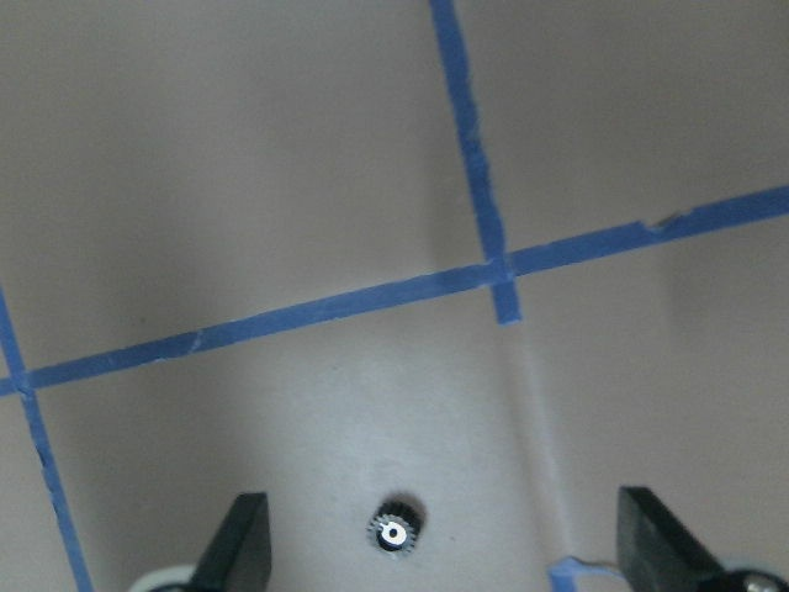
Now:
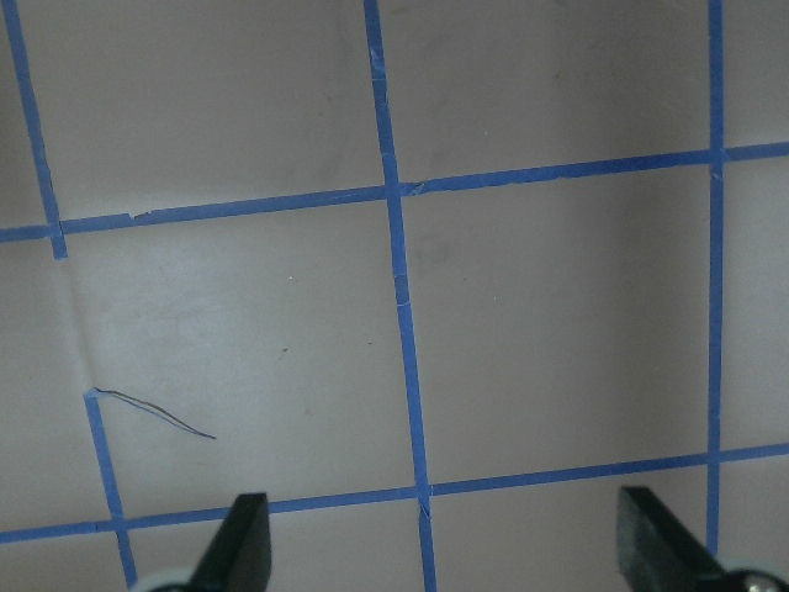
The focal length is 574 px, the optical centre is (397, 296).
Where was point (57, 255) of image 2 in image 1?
[503, 317]
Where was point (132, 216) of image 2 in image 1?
[650, 225]
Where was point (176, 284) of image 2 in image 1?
[745, 351]
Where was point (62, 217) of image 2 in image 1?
[512, 247]
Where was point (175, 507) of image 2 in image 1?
out of view
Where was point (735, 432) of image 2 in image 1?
out of view
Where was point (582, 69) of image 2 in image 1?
out of view
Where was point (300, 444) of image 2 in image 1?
out of view
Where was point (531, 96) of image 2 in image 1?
out of view
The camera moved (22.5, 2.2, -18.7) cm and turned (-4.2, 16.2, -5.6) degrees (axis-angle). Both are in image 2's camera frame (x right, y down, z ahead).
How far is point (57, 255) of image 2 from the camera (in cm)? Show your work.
Same point in image 1: (503, 317)
Lens distortion: small
Without the rotation = (503, 317) rotated by (4.2, -16.2, 5.6) degrees = (339, 277)
Shift in x = 339 - 57 = 282 px
Pixels from centre = 339 - 397 = -58 px
Depth = (focal length × move right - pixels from centre × move ahead) / shift = (574 × 22.5 - (-58) × (-18.7)) / 282 = (12915 - 1084.6) / 282 = 11830.4 / 282 = 42.0 cm
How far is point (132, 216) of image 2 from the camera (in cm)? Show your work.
Same point in image 1: (650, 225)
Lens distortion: small
Without the rotation = (650, 225) rotated by (4.2, -16.2, 5.6) degrees = (482, 205)
Shift in x = 482 - 132 = 350 px
Pixels from centre = 482 - 397 = 85 px
Depth = (focal length × move right - pixels from centre × move ahead) / shift = (574 × 22.5 - 85 × (-18.7)) / 350 = (12915 - (-1589.5)) / 350 = 14504.5 / 350 = 41.4 cm
